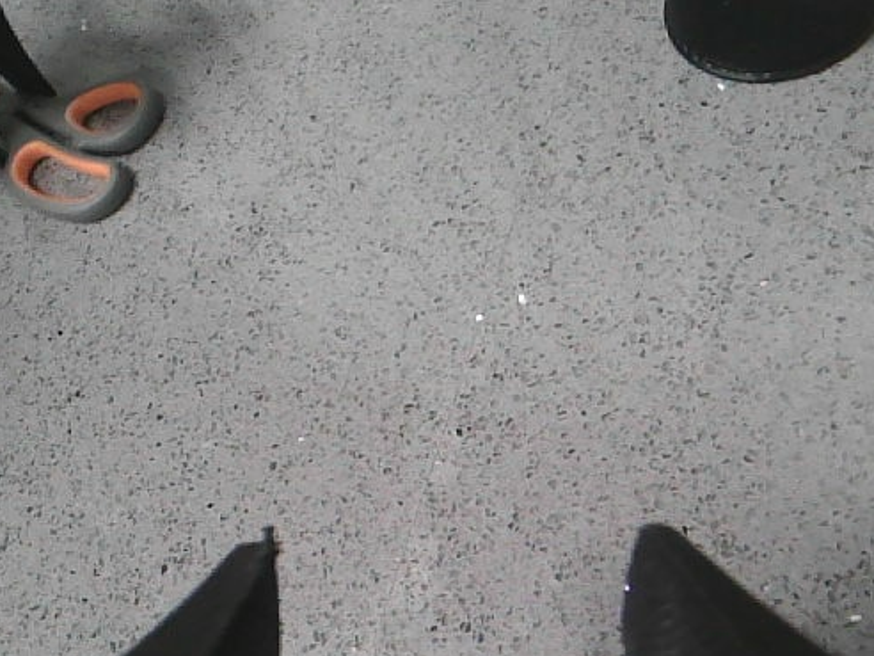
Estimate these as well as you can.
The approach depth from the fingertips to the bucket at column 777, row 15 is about 0.245 m.
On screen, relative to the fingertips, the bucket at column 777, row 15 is higher.
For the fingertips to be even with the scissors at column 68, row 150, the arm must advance 0.332 m.
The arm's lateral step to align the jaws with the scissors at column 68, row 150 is 0.180 m left.
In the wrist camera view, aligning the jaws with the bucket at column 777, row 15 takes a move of 0.121 m right and 0.077 m up.
